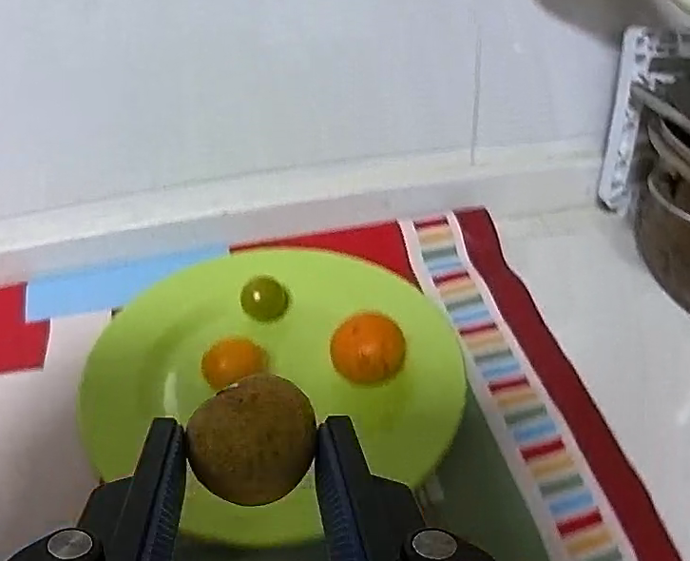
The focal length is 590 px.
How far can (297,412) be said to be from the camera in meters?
0.116

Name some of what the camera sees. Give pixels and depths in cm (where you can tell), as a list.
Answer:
- small green fruit (263, 298): 36.7 cm
- smaller orange fruit (233, 361)

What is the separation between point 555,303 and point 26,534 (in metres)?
0.364

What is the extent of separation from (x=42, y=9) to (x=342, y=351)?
0.927ft

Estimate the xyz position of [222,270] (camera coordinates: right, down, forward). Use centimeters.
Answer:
(-8.4, -0.7, 39.8)

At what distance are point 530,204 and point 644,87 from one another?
14.1 cm

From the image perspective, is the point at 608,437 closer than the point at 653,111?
Yes

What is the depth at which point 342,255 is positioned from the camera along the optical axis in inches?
15.94

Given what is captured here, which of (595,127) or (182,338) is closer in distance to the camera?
(182,338)

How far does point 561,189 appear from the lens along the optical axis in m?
0.478

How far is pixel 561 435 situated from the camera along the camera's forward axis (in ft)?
1.014

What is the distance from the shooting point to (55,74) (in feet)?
1.098

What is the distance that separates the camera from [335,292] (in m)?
0.387

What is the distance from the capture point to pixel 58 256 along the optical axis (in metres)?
0.398

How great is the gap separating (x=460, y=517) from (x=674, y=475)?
131 millimetres

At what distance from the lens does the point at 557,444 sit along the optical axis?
1.000ft

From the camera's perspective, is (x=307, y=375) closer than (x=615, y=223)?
Yes

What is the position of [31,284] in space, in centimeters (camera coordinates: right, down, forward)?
(-23.3, 0.4, 39.3)
